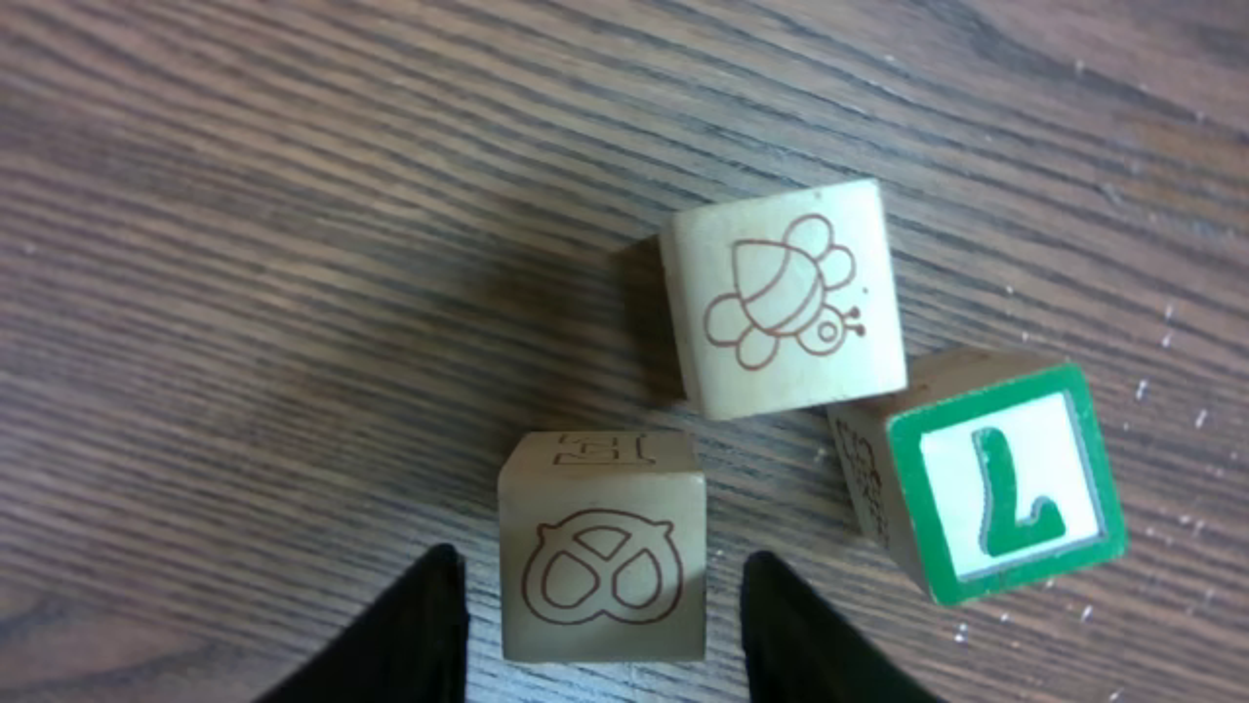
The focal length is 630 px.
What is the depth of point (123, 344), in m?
0.119
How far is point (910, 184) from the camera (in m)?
0.116
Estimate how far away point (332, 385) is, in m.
0.120
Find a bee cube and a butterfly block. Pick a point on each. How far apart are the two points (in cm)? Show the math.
Bee cube: pixel (783, 299), depth ≈ 8.7 cm
Butterfly block: pixel (600, 489), depth ≈ 8.6 cm
Gap across the image ≈ 3.6 cm
Depth gap = 8.7 - 8.6 = 0.1 cm
Straight-line distance = √(gap across the image² + depth gap²) = √(3.6² + 0.1²) = 3.6 cm
